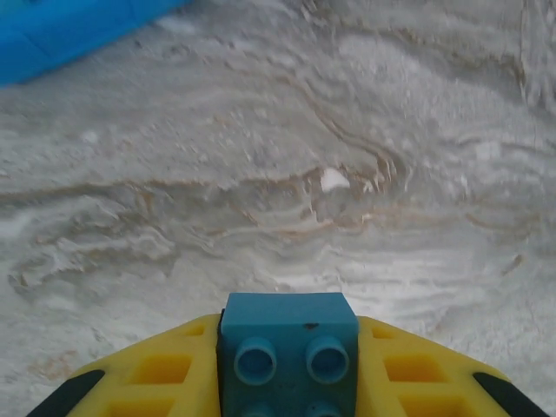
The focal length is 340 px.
[request] What's the depth of the light blue lego at <288, 345> in this frame? Measure in inches. No need to be exact. Spell it out.
[reply] three inches
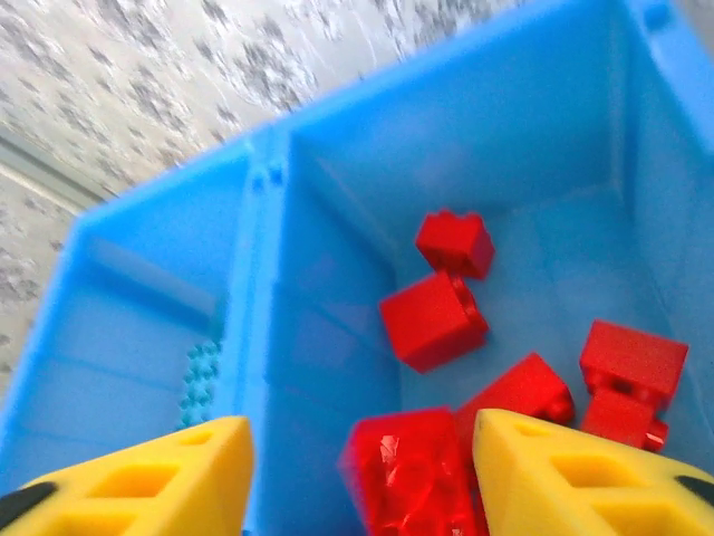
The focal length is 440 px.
[request] What's the depth of the small red lego at <405, 477> in this frame? Measure in inches. No need to be exact. Spell it out.
[reply] five inches
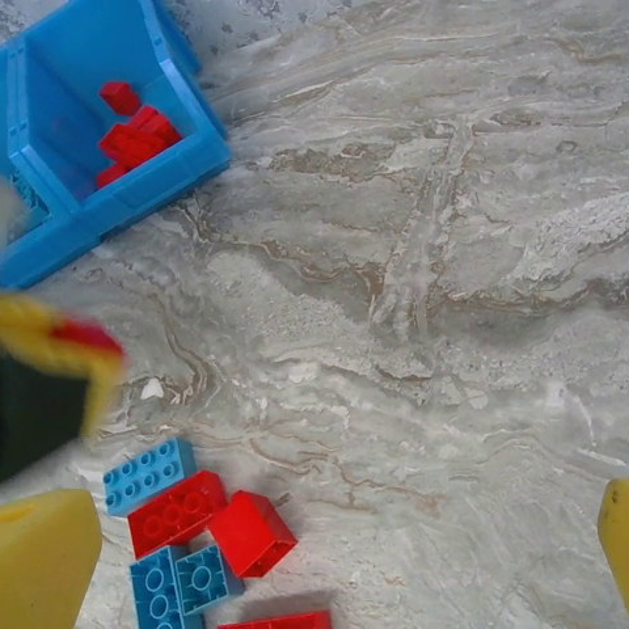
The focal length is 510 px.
[request] What's the depth of the blue brick at <136, 481> in this frame? Measure in inches. No need to be exact. Spell it out.
[reply] fourteen inches
